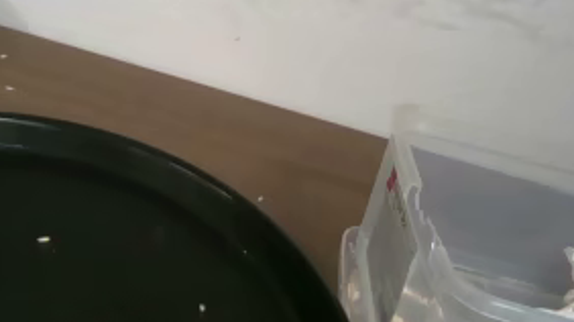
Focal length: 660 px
Estimate the distance that separates the spot at (202, 196) and the spot at (283, 13). Give it in millimetres. Digits only.
231

At what distance from the camera does the spot at (540, 188) appear? Give it in millimetres. Digits only.
446

distance camera the spot at (471, 68)
Give it in millimetres. Digits only.
607

what depth is the spot at (397, 64) at
Give it in millimetres. Digits only.
611

